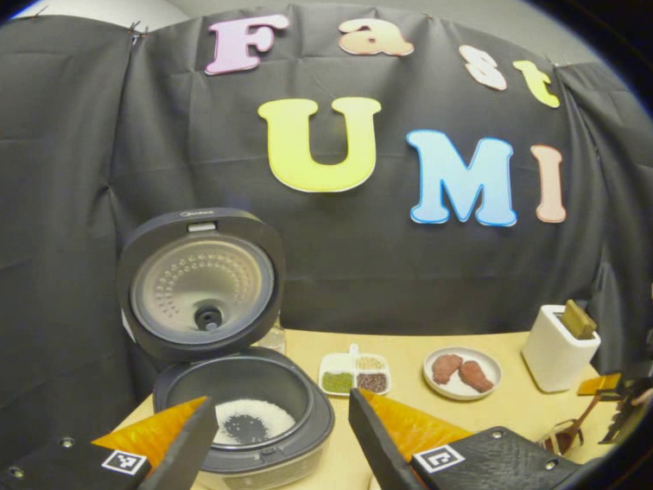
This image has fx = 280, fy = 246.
> The spot at pixel (x=358, y=84) vs the spot at pixel (x=340, y=423): is the first one farther from the camera?
1: No 2: Yes
2
> The spot at pixel (x=269, y=98) vs the spot at pixel (x=288, y=375): is the first one farther from the camera?
1: Yes 2: No
1
> The spot at pixel (x=65, y=290) vs the spot at pixel (x=451, y=340): is the first one farther from the camera?
1: No 2: Yes
1
